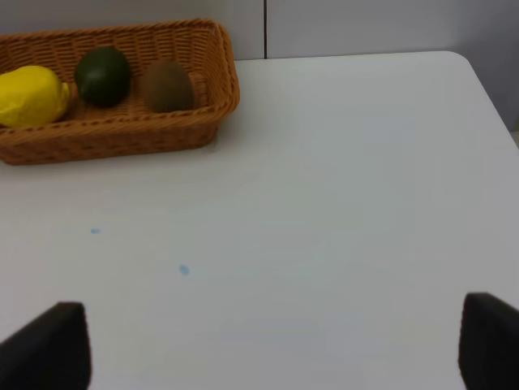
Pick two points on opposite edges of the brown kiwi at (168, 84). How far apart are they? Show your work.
Real size ≈ 5.2 cm
Endpoints: (143, 88), (190, 82)
Size in the image = √((190 − 143)² + (88 − 82)²) = 47 px
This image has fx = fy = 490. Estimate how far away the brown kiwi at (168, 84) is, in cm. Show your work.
Depth = focal length × real size ÷ size in the image = 490 × 5.2 ÷ 47 = 54.2 cm
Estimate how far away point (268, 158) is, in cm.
55.1
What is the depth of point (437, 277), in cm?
44.2
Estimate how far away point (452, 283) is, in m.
0.44
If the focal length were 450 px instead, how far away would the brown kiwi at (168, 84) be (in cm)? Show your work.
Depth = focal length × real size ÷ size in the image = 450 × 5.2 ÷ 47 = 49.8 cm
